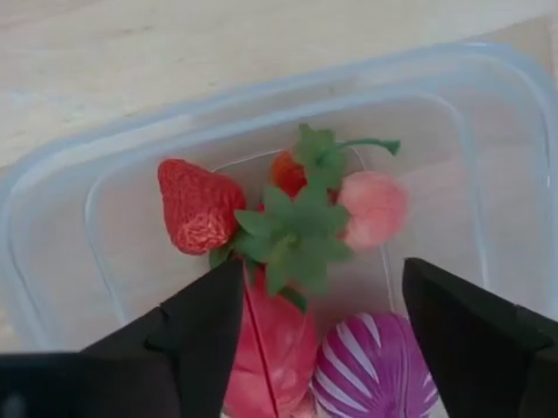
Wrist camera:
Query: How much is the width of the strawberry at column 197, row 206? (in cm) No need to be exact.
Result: 3 cm
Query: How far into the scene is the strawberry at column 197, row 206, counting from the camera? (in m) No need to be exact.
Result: 0.13 m
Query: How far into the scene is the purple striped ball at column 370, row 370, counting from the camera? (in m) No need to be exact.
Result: 0.14 m
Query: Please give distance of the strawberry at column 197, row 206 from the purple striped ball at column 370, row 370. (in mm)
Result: 89 mm
